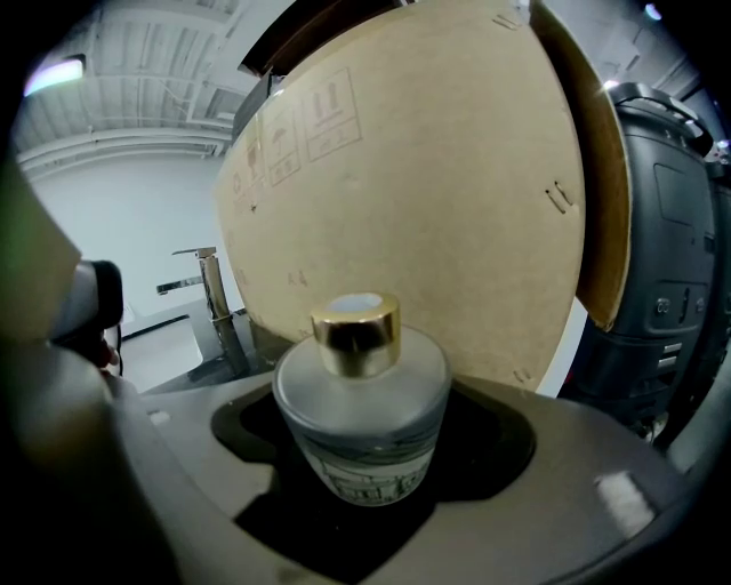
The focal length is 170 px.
Judge whether the faucet lies more than 30 inches away from the camera. Yes or no? no
Range to the point at column 400, row 182? 3.8 inches
how far away is the broad cardboard sheet at column 434, row 171 from the camera in this shot 3.4 inches
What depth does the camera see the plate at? not in frame
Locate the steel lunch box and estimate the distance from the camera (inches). not visible
How far from the point at column 471, row 217 is the point at column 411, row 224? 1.4 inches
